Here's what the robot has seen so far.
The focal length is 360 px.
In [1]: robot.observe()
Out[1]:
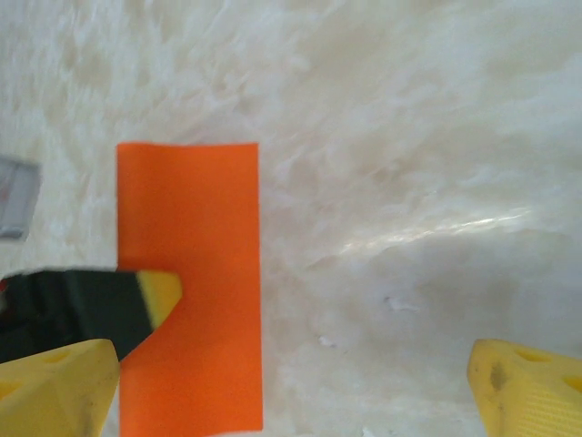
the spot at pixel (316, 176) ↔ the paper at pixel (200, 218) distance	3.4 inches
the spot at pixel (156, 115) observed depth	11.8 inches
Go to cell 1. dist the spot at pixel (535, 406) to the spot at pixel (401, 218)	4.6 inches
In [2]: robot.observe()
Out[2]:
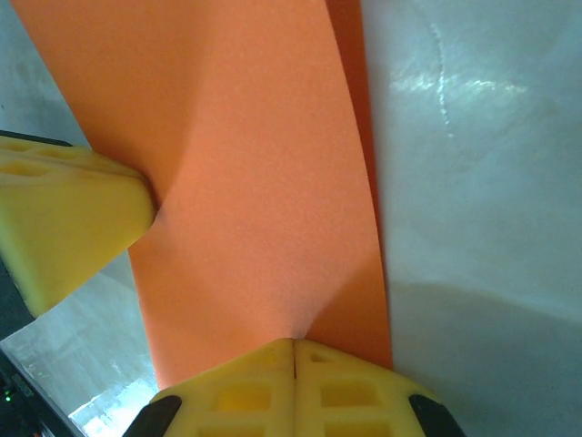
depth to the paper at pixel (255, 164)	3.1 inches
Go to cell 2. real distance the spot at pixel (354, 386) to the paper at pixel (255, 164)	2.0 inches
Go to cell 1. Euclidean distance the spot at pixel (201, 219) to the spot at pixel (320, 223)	3.3 inches
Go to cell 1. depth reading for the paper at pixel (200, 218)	9.6 inches
